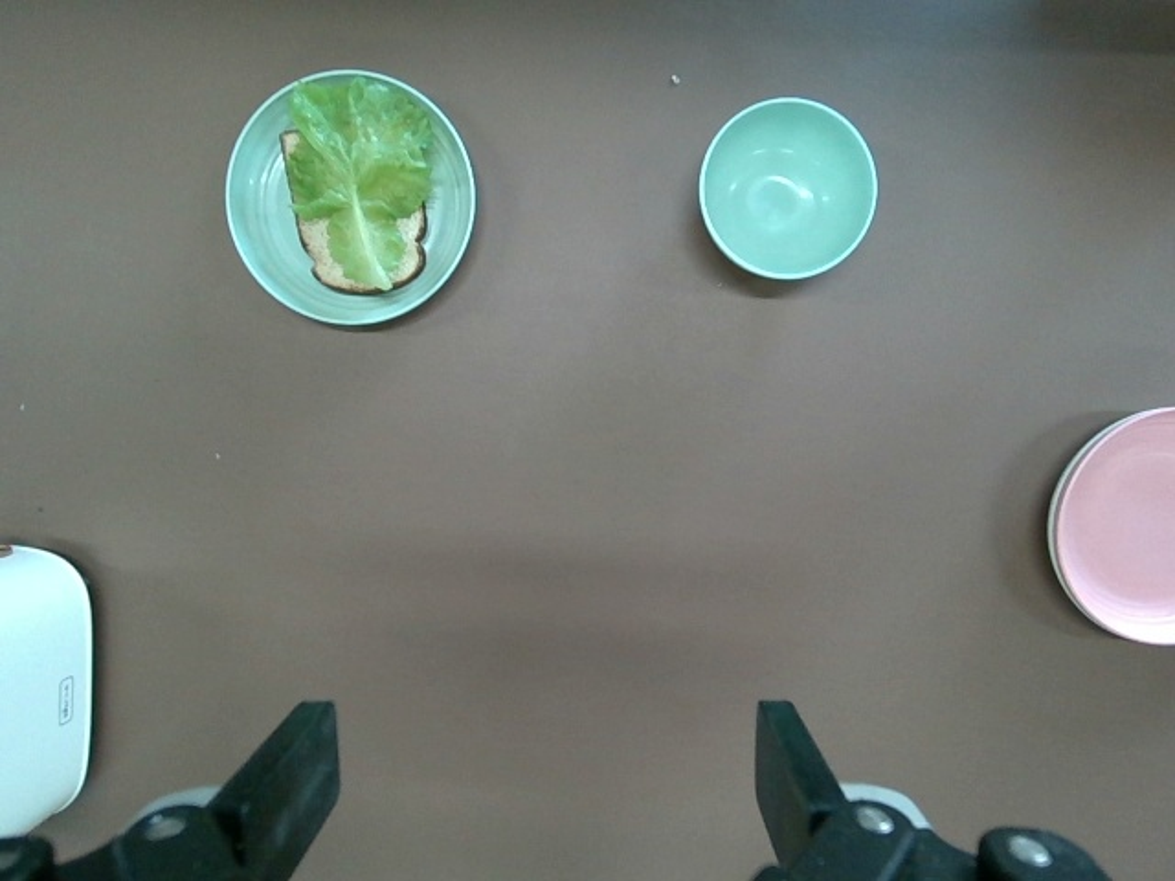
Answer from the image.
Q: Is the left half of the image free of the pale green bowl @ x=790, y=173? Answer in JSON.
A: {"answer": "yes"}
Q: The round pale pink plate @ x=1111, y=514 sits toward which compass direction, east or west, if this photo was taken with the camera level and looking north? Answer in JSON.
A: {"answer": "east"}
